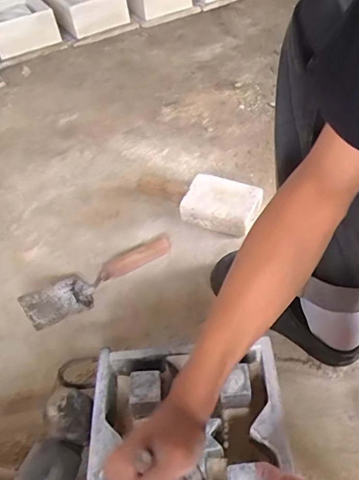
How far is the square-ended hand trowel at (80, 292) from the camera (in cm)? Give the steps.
Edge pixels: (23, 312), (170, 248)
True size ≈ 28.7 cm
Size in pixels = √((170 - 23)² + (312 - 248)²) = 160 px
Focal length ≈ 410 px
Distance = focal length · true size / size in pixels = 410 · 28.7 / 160 = 73.5 cm
